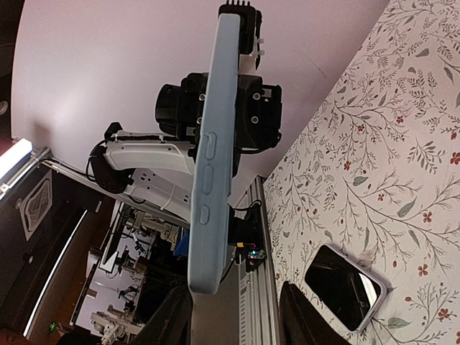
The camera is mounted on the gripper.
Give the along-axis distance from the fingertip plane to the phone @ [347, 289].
120 millimeters
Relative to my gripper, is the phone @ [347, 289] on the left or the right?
right
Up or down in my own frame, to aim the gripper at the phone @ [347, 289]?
down
